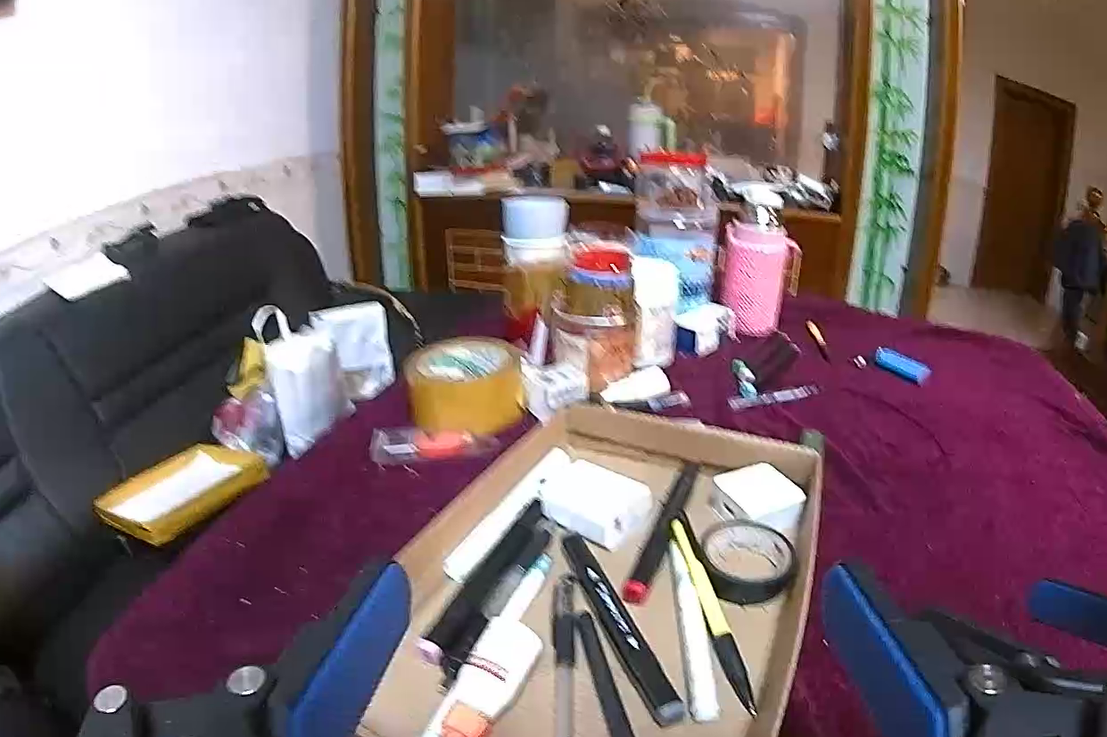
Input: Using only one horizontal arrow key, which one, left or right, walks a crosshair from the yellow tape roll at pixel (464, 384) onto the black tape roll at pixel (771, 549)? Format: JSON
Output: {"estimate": "right"}
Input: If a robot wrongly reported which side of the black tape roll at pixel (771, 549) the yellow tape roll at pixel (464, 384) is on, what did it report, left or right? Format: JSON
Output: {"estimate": "right"}
